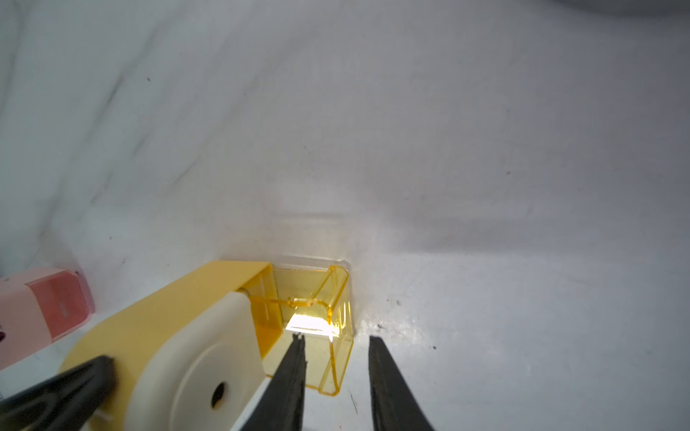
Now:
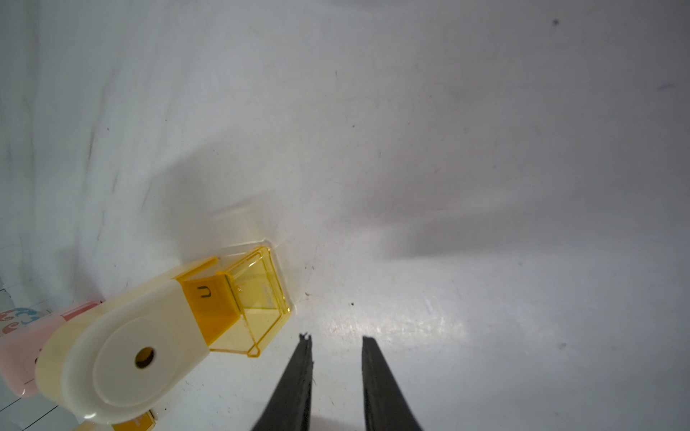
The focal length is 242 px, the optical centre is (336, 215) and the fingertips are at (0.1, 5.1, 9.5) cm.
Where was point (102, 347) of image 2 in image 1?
[180, 385]
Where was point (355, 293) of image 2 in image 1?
[441, 337]
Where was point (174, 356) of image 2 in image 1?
[241, 391]
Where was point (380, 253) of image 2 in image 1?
[489, 306]
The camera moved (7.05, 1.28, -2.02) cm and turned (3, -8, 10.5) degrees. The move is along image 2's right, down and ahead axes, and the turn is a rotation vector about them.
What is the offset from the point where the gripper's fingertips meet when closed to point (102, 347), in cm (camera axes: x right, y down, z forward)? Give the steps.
Match in image 1: (180, 385)
Lens distortion: small
Corrected for the turn = (180, 385) rotated by (-3, 8, -10.5) degrees = (252, 414)
Disparity in x = 252 − 102 = 150 px
Pixels from centre = 252 − 336 = -84 px
Depth = (focal length × move right − pixels from centre × move ahead) ÷ disparity = (242 × 7.05 − (-84) × (-2.02)) ÷ 150 = (1706.1 − 169.68) ÷ 150 = 1536.42 ÷ 150 = 10.2 cm
Right of the camera ≈ -9.9 cm
Down from the camera ≈ 5.1 cm
Offset = (right, down, depth) − fingertips = (-9.9, 5.1, 10.2) − (0.1, 5.1, 9.5) = (-10.0, 0.0, 0.7) cm
If I closed now, would that point be between the fingertips? no
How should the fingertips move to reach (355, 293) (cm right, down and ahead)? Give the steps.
Match in image 1: (441, 337)
Lens distortion: small
Corrected for the turn = (441, 337) rotated by (-3, 8, -10.5) degrees = (512, 337)
Disparity in x = 512 − 355 = 157 px
Pixels from centre = 512 − 336 = 176 px
Depth = (focal length × move right − pixels from centre × move ahead) ÷ disparity = (242 × 7.05 − 176 × (-2.02)) ÷ 157 = (1706.1 − (-355.52)) ÷ 157 = 2061.62 ÷ 157 = 13.1 cm
Right of the camera ≈ 1.0 cm
Down from the camera ≈ 3.9 cm
Offset = (right, down, depth) − fingertips = (1.0, 3.9, 13.1) − (0.1, 5.1, 9.5) = (0.9, -1.2, 3.6) cm
If I closed now, would that point be between the fingertips? no
